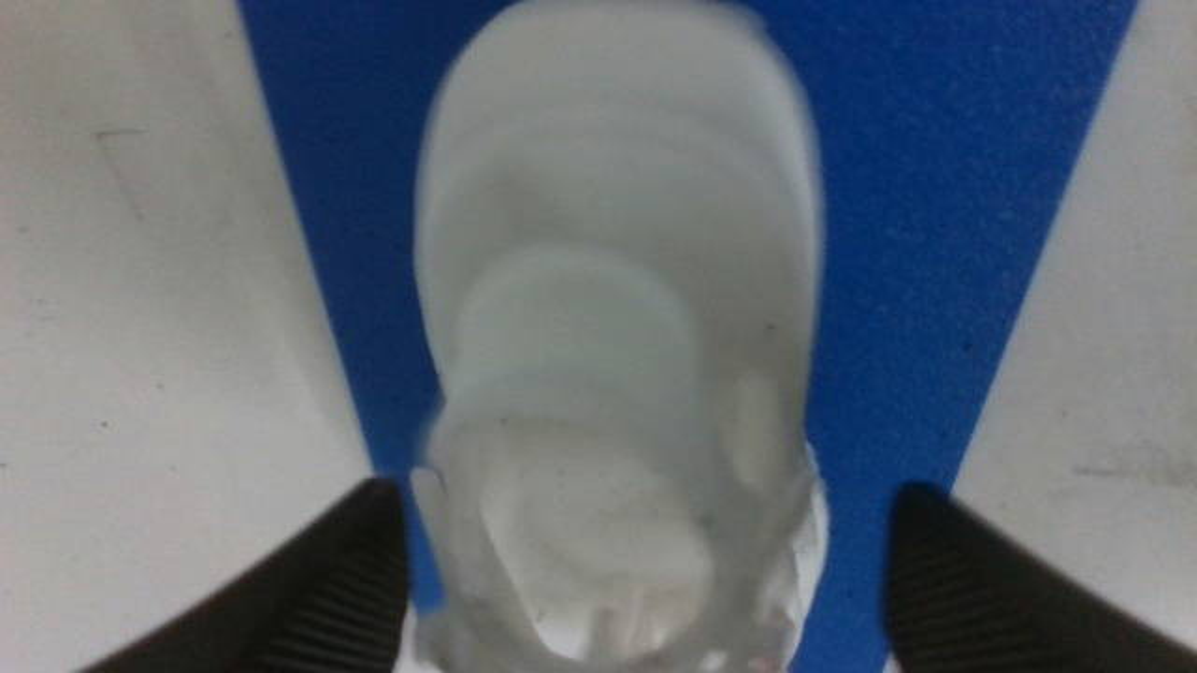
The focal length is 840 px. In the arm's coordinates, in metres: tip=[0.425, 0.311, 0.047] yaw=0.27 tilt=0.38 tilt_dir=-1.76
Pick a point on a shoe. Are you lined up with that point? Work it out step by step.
Shoe: pixel (618, 356)
Going straight down, the gripper lands at: (660, 475)
Offset right in the picture ≈ -0.009 m
Offset up in the picture ≈ 0.014 m
Picture right, in the arm's axes = (cos(yaw), sin(yaw)) = (cos(0.27), sin(0.27)) = (0.964, 0.267)
Picture up, in the arm's axes = (-sin(yaw), cos(yaw)) = (-0.267, 0.964)
Move = offset right × picture right + offset up × picture up = -0.009 × (0.964, 0.267) + 0.014 × (-0.267, 0.964) = (-0.012, 0.011) m
Target = tip + move = (0.425, 0.311) + (-0.012, 0.011) = (0.413, 0.322) m
Length of the move = √((-0.012)² + 0.011²) = 0.016 m
Lined up (within 0.02 m)? 0.016 < 0.02, so yes
